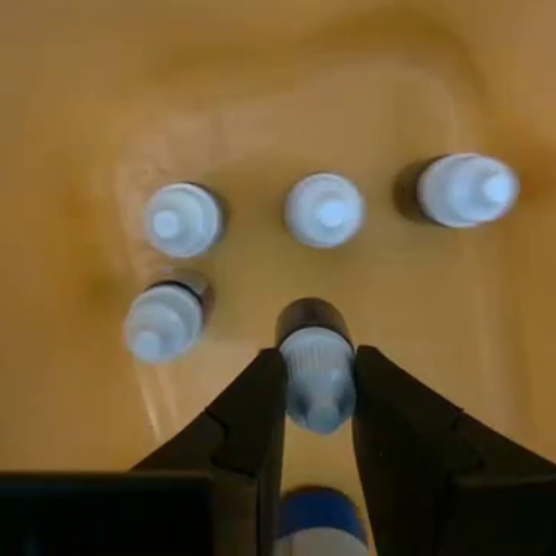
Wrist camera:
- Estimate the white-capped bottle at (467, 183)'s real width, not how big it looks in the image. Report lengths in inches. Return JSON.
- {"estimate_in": 0.7}
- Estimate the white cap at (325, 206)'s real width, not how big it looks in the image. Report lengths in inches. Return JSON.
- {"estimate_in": 0.8}
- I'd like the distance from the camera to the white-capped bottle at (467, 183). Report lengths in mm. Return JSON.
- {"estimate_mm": 117}
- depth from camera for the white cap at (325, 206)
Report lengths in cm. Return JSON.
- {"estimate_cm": 11.5}
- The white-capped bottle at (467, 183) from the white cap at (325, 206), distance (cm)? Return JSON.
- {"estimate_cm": 3.4}
